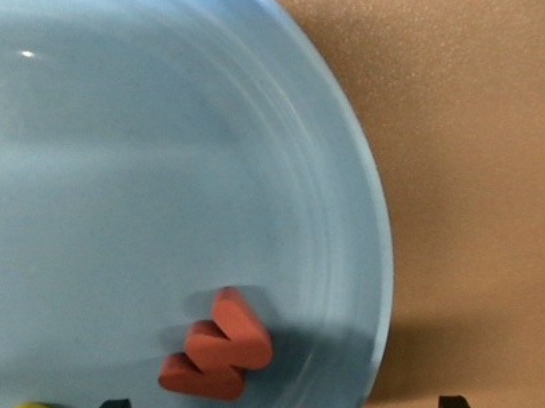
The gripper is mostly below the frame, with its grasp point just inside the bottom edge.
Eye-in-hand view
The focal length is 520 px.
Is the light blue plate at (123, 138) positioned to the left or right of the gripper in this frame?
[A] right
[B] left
B
